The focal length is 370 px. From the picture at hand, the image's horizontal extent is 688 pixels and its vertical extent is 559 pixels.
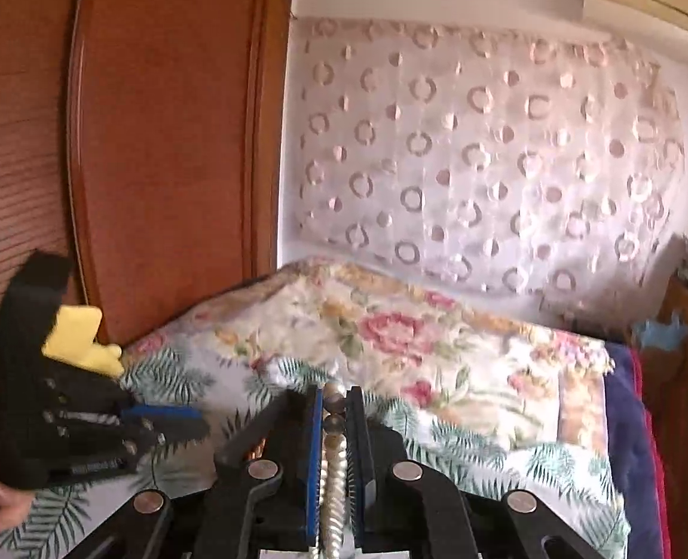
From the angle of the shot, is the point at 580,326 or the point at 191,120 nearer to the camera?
the point at 191,120

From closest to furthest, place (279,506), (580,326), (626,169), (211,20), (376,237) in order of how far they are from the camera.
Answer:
(279,506) < (211,20) < (626,169) < (580,326) < (376,237)

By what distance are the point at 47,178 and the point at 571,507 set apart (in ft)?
3.831

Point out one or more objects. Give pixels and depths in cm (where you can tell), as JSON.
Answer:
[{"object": "wooden wardrobe", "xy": [36, 143], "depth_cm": 60.7}, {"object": "pearl necklace", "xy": [329, 478]}]

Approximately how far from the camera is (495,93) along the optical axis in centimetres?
164.9

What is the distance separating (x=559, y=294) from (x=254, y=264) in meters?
1.612

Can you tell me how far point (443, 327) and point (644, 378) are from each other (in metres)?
1.059

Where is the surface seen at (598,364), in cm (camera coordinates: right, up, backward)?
(89.1, -27.5, -103.8)

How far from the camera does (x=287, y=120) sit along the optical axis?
2226 mm

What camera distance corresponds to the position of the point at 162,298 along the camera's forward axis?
43.29 inches

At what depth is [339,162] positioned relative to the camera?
2.173 m

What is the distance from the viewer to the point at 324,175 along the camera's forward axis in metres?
2.245

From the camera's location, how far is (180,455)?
343mm

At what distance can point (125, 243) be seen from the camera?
0.920 metres

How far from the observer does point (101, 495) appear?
0.885 feet

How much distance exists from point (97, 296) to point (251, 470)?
1.026m

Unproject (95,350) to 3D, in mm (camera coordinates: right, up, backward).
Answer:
(-525, -142, -641)

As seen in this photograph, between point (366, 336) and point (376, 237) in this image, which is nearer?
point (366, 336)
